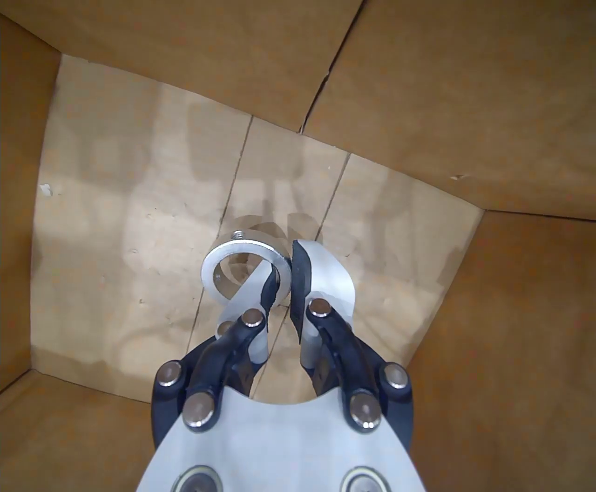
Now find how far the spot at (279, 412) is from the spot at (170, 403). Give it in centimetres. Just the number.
3.2
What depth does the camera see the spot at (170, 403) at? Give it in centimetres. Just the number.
6.6
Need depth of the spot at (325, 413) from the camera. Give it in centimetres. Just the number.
6.2
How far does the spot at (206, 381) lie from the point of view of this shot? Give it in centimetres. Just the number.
6.7
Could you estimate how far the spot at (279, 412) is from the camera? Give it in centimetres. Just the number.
6.2
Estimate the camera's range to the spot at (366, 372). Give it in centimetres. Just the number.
6.8
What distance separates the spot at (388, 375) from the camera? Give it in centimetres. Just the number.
7.0
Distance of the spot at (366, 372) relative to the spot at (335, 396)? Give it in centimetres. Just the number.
1.2
